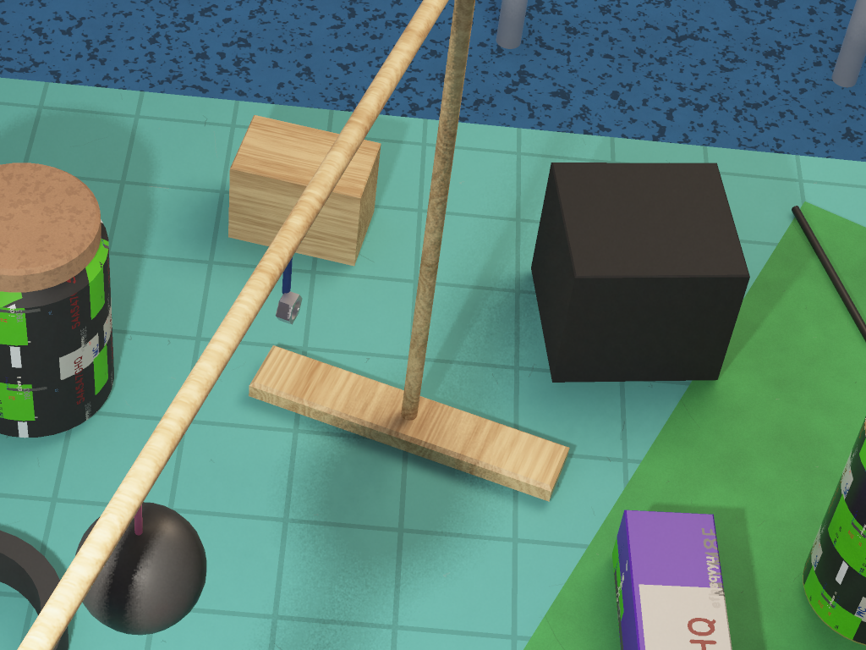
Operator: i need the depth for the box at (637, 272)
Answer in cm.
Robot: ~92.7 centimetres
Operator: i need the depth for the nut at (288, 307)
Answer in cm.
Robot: ~62.8 centimetres
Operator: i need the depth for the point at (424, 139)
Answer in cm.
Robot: ~109.9 centimetres
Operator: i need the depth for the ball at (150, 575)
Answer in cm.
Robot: ~55.4 centimetres
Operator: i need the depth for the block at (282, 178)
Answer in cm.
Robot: ~99.0 centimetres
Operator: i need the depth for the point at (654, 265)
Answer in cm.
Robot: ~93.2 centimetres
